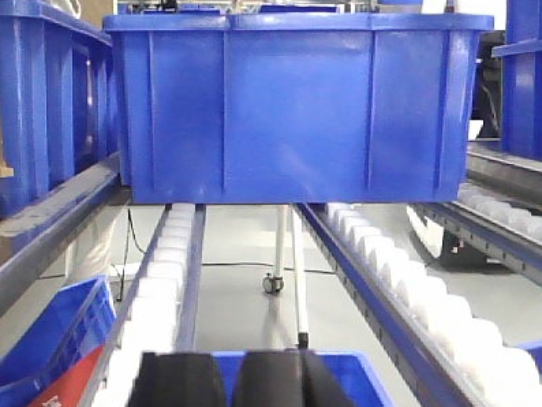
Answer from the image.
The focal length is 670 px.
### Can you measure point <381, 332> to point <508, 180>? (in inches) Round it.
19 inches

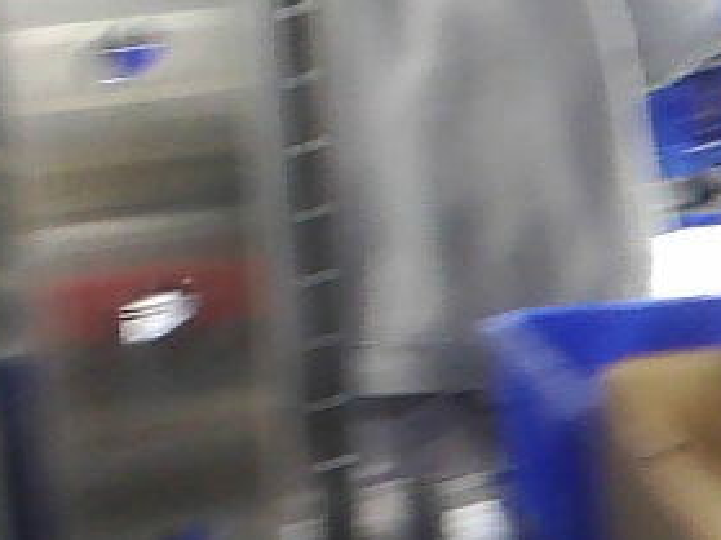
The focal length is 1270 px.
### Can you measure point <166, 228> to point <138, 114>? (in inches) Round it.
1 inch

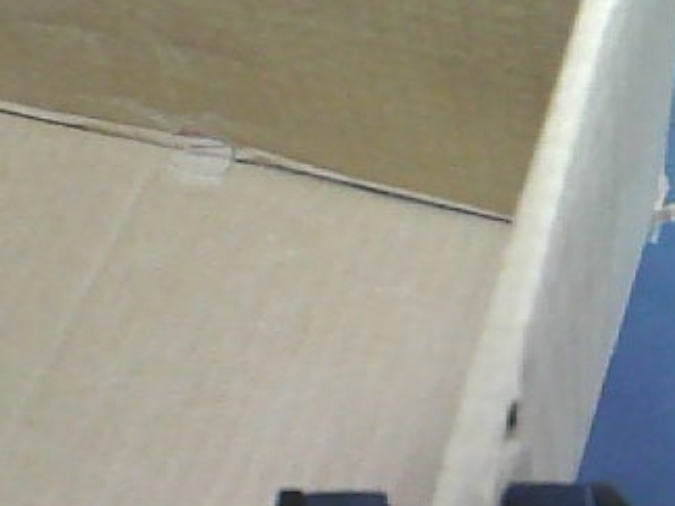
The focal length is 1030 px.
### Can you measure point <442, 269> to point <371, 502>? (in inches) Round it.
9 inches

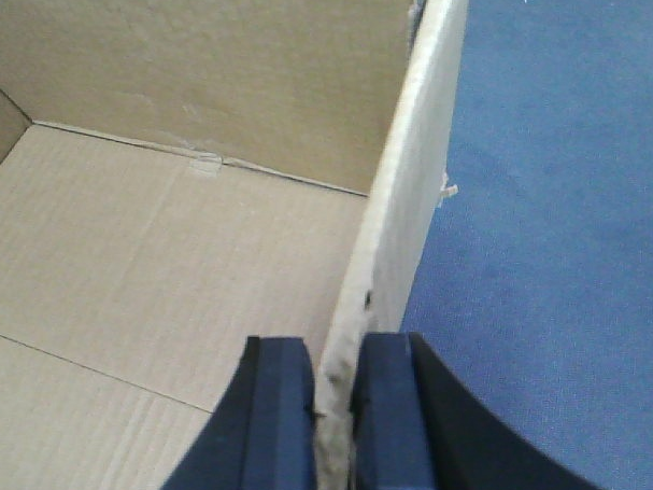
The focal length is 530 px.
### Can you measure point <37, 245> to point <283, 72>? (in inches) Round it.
8 inches

